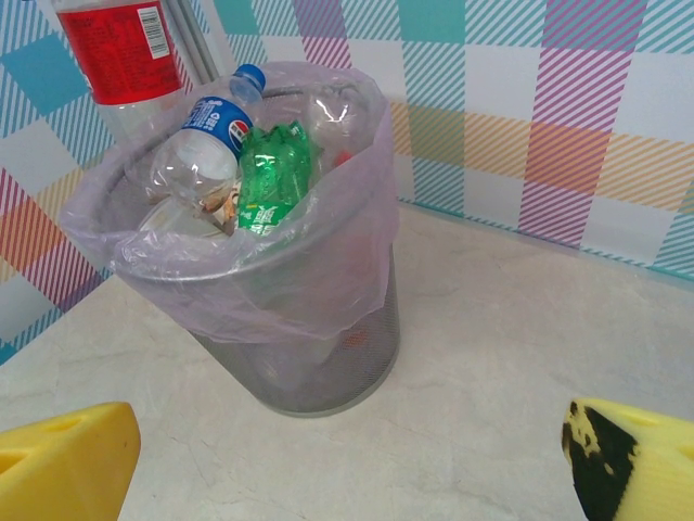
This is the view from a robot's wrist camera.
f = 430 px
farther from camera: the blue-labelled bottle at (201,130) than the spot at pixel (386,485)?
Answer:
no
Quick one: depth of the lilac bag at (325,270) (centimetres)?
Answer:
Looks like 29.9 centimetres.
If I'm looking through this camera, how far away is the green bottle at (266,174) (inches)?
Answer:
Roughly 13.4 inches.
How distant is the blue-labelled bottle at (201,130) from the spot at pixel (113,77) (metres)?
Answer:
Roughly 0.071 metres.
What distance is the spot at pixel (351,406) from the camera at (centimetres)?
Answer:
About 48.3 centimetres from the camera.
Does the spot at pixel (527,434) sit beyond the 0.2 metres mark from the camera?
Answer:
yes
